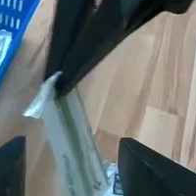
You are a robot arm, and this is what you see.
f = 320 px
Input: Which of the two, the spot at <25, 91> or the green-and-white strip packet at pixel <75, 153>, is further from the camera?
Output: Farther: the spot at <25, 91>
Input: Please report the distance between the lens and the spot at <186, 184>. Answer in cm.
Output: Looks like 7.5 cm.
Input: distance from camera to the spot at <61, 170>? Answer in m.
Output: Around 0.130 m.
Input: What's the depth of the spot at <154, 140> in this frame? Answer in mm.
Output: 335 mm.
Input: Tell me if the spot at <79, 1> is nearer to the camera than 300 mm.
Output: Yes.
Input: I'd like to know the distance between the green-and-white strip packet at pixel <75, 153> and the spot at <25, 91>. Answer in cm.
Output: My estimate is 21.1 cm.
